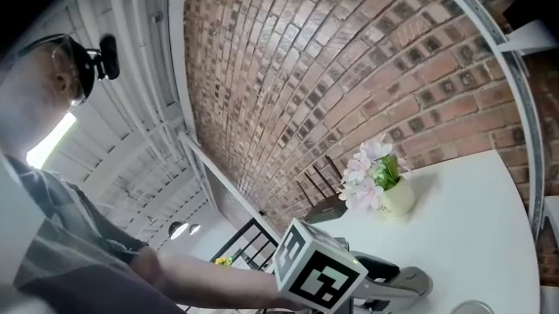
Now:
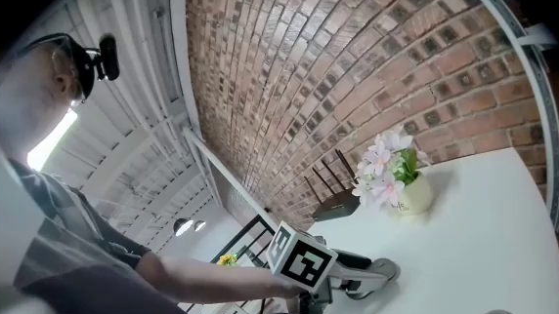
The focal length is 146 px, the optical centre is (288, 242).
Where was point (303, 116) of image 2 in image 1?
[295, 123]
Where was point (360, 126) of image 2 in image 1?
[348, 133]
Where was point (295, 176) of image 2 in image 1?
[288, 180]
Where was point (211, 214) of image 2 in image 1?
[206, 217]
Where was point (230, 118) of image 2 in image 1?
[225, 124]
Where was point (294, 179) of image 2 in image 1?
[287, 184]
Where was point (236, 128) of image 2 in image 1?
[231, 133]
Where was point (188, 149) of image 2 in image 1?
[183, 153]
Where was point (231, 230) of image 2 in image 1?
[226, 233]
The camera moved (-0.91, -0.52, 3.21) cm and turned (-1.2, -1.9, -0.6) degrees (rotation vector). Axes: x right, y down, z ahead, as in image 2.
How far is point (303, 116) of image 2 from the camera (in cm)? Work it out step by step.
Same point in image 1: (295, 123)
Lens distortion: too large to triangulate
Depth ≈ 59.2 cm
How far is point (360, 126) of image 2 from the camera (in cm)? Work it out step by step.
Same point in image 1: (348, 133)
Lens distortion: too large to triangulate
Depth ≈ 45.9 cm
